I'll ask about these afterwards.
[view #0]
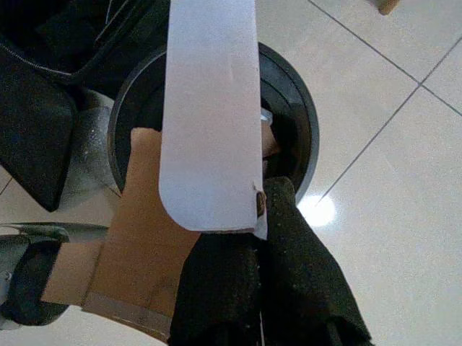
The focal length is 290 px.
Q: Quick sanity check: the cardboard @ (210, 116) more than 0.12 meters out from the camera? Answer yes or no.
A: No
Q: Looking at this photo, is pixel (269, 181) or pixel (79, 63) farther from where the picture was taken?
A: Pixel (79, 63)
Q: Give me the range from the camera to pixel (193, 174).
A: 0.061 meters
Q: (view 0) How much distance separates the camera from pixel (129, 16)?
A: 0.338 meters
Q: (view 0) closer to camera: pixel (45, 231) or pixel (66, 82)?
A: Pixel (45, 231)
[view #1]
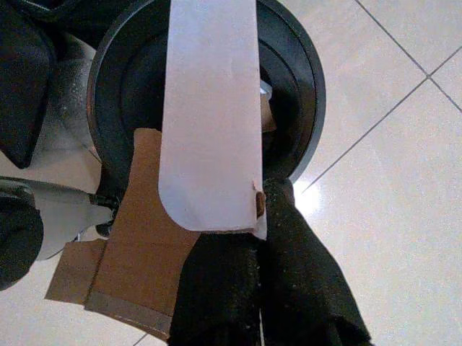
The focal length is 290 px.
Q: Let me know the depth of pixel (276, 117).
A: 0.504 meters
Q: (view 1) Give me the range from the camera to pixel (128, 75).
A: 0.333 meters
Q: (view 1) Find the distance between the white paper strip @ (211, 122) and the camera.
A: 0.066 meters
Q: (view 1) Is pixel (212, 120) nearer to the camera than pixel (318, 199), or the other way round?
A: Pixel (212, 120)
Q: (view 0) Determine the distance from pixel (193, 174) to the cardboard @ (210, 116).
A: 0.013 meters
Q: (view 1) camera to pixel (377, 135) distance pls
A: 0.542 meters
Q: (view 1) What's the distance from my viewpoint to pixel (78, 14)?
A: 0.333 meters
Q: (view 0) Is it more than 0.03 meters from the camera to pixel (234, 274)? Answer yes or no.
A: Yes
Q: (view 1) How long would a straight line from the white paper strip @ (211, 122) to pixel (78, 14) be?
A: 0.358 meters
